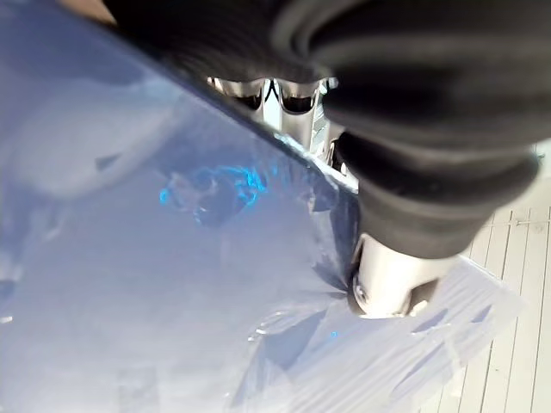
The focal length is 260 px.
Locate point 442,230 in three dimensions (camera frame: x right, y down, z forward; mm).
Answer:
(38, 4, 62)

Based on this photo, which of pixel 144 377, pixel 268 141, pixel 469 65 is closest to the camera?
pixel 469 65

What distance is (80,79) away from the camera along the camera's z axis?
9.0cm

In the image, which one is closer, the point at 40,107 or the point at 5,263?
the point at 5,263

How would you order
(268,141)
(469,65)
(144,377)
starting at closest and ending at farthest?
(469,65) → (268,141) → (144,377)

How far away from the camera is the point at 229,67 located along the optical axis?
0.066 meters

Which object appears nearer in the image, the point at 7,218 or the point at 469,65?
the point at 469,65

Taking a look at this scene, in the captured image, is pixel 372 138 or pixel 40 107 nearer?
pixel 372 138

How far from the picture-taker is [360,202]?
0.227ft

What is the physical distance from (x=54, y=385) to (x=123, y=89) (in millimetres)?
113

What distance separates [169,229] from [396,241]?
0.216 ft

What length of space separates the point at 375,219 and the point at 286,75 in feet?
0.137

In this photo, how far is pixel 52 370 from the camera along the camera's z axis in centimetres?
9.7

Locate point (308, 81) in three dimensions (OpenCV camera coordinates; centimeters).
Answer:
(0.6, -3.2, 6.3)

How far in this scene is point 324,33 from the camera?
4.6cm

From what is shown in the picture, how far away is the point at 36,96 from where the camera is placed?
0.088 m

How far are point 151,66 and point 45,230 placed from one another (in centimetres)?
6.3

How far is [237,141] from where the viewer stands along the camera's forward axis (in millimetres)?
80

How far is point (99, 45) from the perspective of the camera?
0.265 ft

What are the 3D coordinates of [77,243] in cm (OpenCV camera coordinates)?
(-6.1, 0.9, 7.8)

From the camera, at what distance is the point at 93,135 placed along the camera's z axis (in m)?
0.096

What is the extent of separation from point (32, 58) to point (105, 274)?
68 millimetres

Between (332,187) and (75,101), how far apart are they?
0.095 metres
